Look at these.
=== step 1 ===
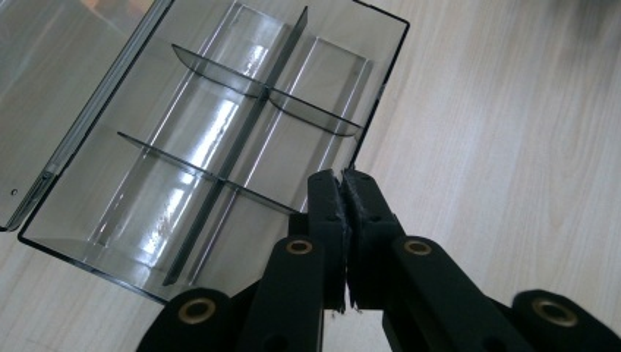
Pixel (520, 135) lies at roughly 22 cm from the camera.
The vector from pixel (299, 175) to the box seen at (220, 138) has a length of 5 cm.
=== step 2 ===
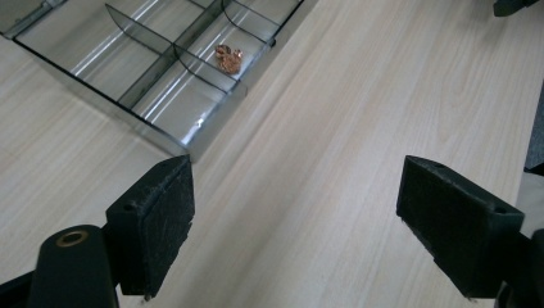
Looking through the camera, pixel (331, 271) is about 18 cm away.
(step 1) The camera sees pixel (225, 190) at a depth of 19 cm.
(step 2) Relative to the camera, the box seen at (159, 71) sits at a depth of 21 cm.
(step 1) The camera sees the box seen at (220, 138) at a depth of 20 cm.
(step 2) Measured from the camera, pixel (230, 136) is 20 cm away.
